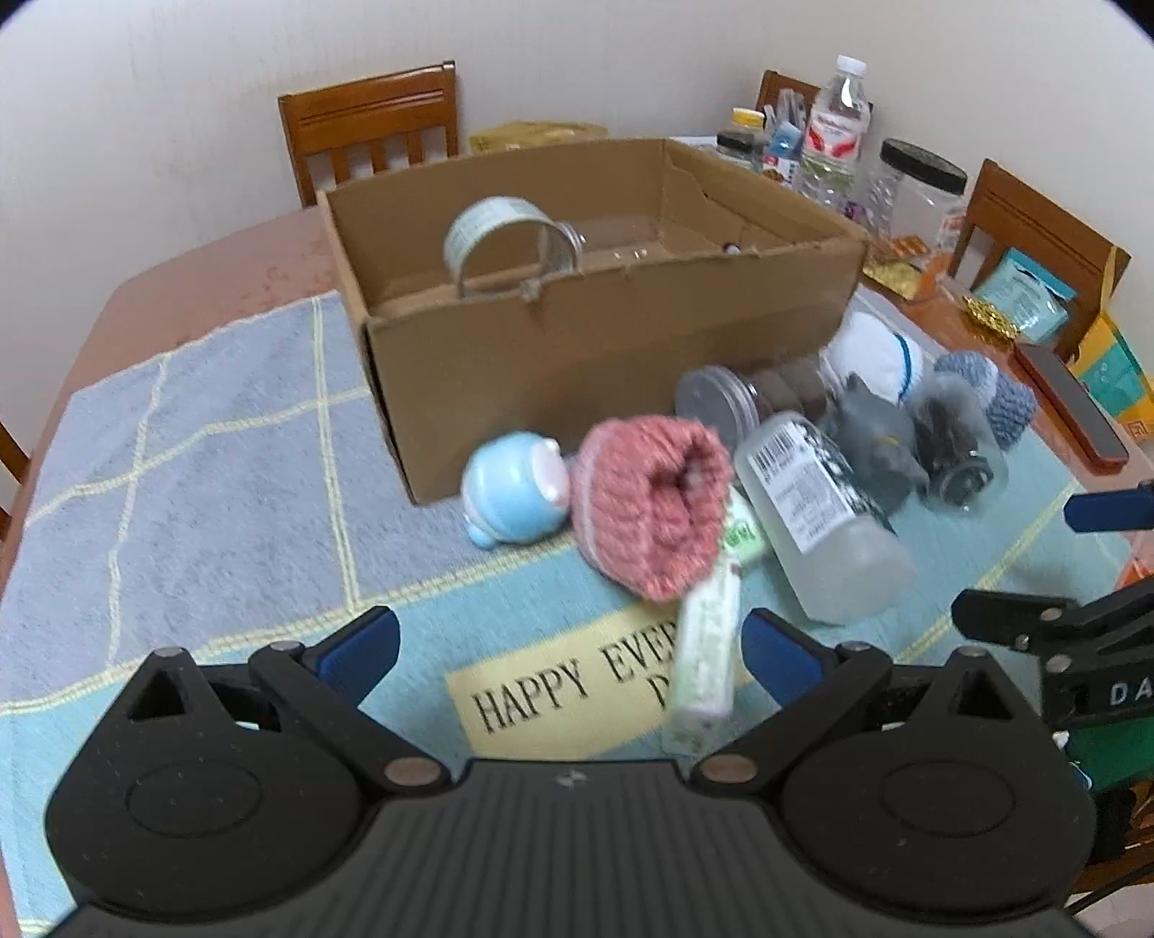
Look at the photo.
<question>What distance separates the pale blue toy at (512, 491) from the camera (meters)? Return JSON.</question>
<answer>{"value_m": 0.213}</answer>
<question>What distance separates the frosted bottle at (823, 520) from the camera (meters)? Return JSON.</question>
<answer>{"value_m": 0.185}</answer>
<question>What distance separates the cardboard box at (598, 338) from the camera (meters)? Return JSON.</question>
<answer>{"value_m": 0.221}</answer>
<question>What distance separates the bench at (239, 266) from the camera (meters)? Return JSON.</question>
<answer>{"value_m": 0.460}</answer>
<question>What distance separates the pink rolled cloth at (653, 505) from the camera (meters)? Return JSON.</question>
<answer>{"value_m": 0.173}</answer>
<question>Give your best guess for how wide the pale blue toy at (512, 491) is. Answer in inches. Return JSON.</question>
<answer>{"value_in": 1.8}</answer>
